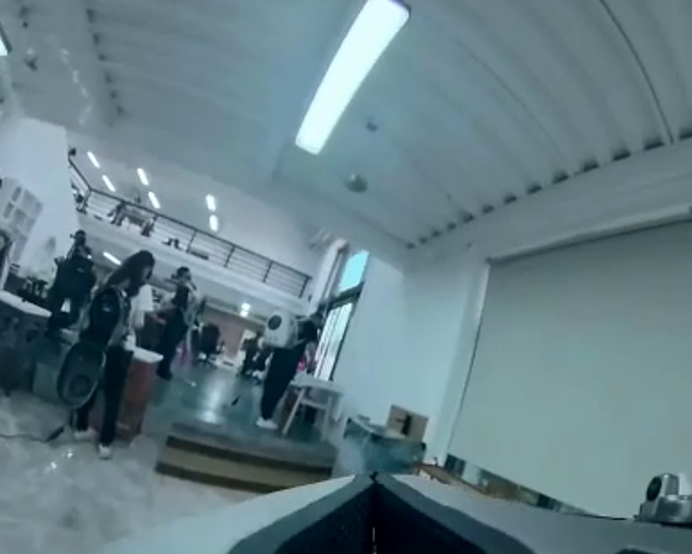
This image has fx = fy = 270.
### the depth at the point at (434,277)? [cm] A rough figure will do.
Roughly 287 cm.

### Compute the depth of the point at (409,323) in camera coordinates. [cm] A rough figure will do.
Roughly 290 cm.

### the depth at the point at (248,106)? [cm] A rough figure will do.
Roughly 213 cm.

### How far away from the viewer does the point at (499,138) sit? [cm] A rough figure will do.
Roughly 170 cm.

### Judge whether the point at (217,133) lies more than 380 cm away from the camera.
No.

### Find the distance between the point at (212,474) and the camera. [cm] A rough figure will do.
Roughly 161 cm.

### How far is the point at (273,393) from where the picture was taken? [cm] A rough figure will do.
Roughly 275 cm.

